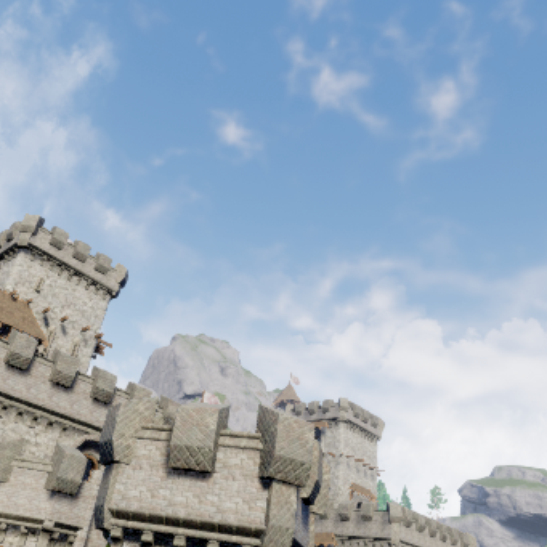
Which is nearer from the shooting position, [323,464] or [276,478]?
[276,478]

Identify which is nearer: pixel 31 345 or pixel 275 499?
pixel 275 499

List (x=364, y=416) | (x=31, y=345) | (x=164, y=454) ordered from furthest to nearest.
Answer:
(x=364, y=416) > (x=31, y=345) > (x=164, y=454)

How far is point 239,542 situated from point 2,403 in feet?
66.2

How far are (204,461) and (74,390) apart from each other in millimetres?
19621

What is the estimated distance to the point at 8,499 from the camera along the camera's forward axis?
24.8 m

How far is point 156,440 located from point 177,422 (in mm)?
1006

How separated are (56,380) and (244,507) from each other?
20171 mm

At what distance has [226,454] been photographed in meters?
15.6

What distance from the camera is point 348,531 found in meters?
62.0

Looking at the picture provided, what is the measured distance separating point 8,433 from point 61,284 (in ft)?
67.5

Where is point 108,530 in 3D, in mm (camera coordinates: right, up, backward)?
(-5003, -7704, -15191)

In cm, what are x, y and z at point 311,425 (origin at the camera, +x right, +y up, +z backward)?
(109, -472, -1604)

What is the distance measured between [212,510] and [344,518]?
5376 cm

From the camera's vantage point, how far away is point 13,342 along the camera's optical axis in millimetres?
28954

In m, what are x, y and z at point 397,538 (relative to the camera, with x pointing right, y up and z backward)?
(13.16, -29.16, -58.44)

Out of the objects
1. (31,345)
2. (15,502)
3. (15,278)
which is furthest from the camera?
(15,278)

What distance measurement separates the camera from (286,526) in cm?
1459

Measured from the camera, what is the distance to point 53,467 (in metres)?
25.6

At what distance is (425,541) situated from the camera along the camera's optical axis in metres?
63.1

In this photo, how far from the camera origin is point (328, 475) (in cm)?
2020

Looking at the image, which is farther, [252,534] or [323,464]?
[323,464]

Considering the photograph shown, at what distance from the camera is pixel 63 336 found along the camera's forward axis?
4540cm
